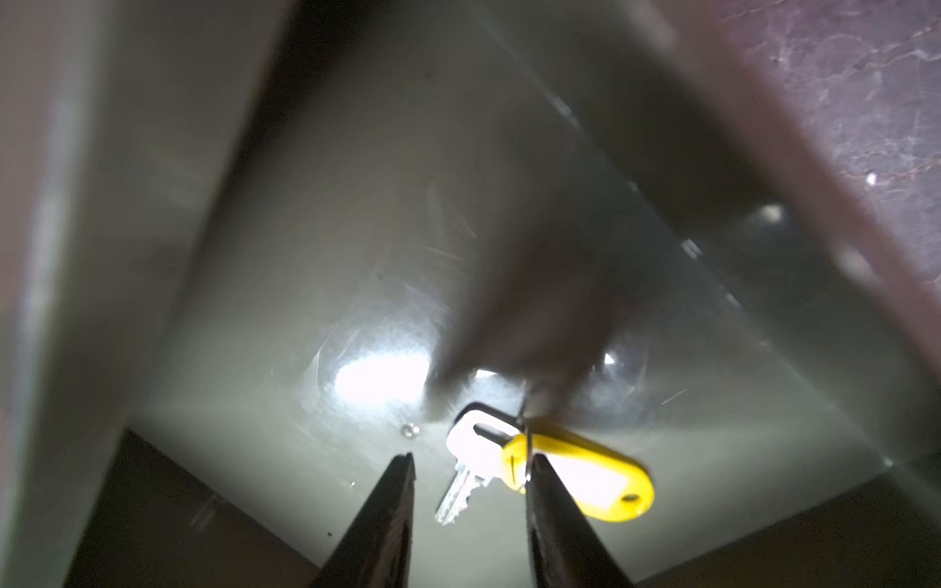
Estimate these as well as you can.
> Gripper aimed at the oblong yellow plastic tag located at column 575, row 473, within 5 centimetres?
Yes
